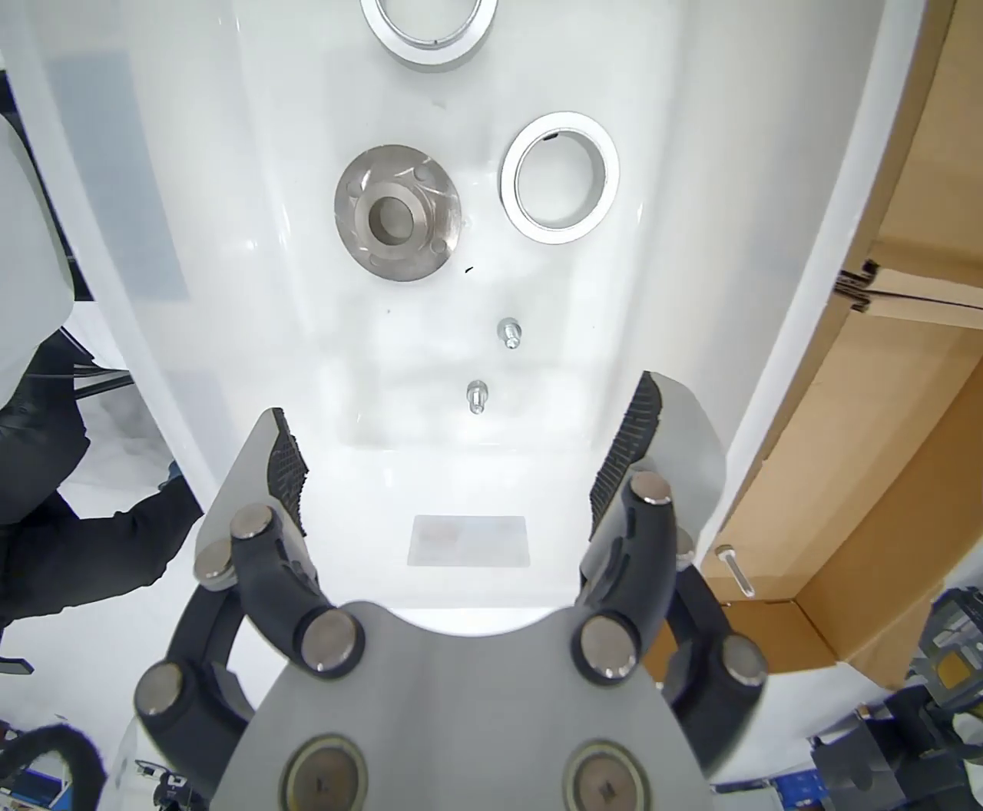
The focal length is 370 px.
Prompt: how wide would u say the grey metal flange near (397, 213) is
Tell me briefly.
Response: roughly 5.4 centimetres

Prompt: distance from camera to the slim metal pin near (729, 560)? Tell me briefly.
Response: It's about 28.8 centimetres away.

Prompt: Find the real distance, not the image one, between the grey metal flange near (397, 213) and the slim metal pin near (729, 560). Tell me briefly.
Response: About 35.3 centimetres apart.

